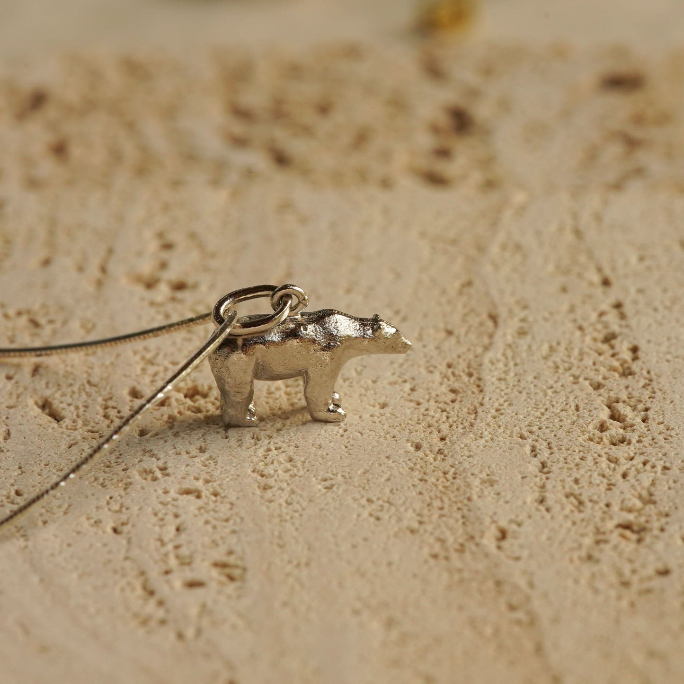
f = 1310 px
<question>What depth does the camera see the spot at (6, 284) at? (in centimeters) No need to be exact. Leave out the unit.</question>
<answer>14</answer>
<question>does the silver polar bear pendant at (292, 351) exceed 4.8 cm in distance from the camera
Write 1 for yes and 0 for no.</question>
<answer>1</answer>
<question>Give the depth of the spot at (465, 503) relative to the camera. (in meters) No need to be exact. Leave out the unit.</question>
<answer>0.11</answer>
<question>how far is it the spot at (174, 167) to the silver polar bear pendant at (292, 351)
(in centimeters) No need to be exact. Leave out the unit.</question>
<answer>5</answer>
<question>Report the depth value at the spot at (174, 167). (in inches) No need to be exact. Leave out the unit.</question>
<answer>6</answer>
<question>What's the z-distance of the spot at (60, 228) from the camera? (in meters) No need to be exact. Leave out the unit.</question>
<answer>0.14</answer>
